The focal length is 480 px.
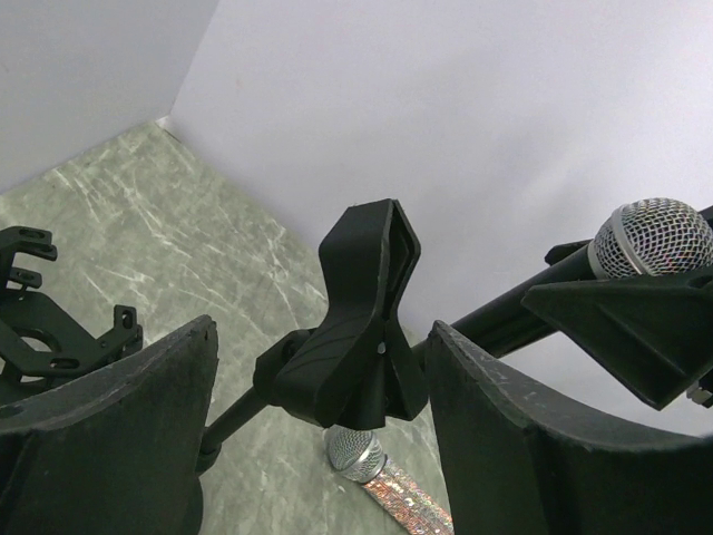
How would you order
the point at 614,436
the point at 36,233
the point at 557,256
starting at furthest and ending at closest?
the point at 557,256 > the point at 36,233 > the point at 614,436

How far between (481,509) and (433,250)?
56.5 centimetres

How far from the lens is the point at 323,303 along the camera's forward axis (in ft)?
1.980

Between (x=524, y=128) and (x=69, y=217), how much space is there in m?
0.480

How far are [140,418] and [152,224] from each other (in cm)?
46.8

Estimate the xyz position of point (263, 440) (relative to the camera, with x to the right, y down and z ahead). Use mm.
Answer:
(-88, 163, 448)

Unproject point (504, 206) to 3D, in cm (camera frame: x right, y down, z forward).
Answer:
(17.7, -7.3, 58.4)

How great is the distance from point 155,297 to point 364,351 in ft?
1.205

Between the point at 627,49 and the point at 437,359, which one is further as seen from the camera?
the point at 627,49

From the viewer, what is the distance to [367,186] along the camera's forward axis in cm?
62.2

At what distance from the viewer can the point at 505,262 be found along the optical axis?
0.625 meters

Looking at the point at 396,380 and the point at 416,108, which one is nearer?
the point at 396,380

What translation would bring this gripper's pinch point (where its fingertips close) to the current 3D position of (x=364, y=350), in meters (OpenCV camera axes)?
(0.014, 0.009, 0.010)

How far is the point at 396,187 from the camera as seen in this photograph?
0.610 meters

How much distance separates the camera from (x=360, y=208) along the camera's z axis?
17.9cm

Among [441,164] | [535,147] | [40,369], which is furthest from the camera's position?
[441,164]

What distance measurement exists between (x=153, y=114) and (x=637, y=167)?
57.3 centimetres

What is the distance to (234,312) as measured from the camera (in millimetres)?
513

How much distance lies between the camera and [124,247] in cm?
47.7

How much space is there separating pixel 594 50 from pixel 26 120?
1.725 ft

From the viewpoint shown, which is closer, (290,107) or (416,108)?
(416,108)

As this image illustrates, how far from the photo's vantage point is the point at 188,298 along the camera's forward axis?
489 mm

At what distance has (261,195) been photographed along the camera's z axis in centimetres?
67.3

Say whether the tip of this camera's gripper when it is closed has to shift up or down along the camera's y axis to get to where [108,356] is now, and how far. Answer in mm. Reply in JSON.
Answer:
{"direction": "down", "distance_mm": 23}

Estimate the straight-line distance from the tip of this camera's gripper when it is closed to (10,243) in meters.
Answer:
0.170

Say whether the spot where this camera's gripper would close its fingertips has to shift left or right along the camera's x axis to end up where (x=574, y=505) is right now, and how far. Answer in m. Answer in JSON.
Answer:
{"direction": "right", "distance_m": 0.037}

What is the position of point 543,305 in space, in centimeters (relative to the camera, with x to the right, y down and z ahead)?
(9.8, 2.0, 25.5)
